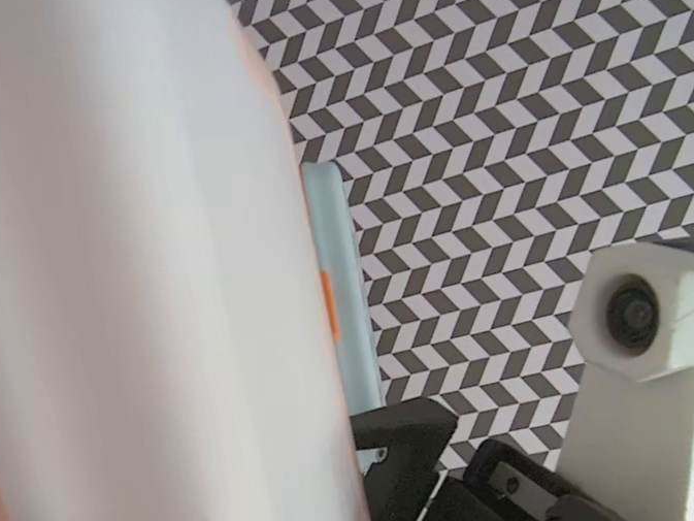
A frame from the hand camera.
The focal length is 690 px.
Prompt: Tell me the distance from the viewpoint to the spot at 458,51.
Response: 800 millimetres.

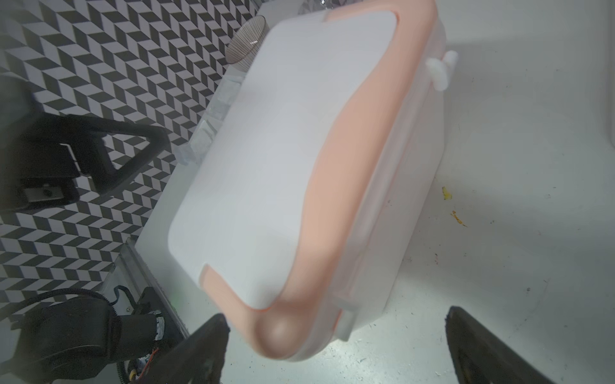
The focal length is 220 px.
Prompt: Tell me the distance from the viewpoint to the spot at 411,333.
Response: 201 millimetres.

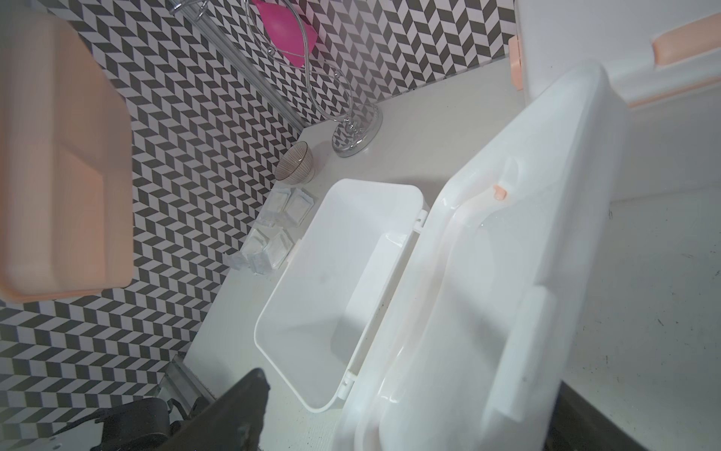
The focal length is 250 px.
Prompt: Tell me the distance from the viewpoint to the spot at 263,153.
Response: 771 millimetres.

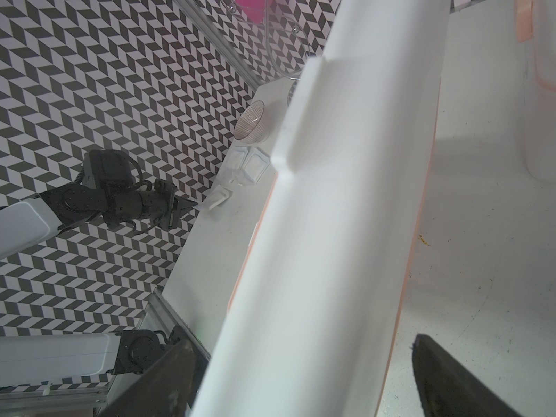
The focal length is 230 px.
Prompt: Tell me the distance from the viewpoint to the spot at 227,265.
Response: 506 millimetres.

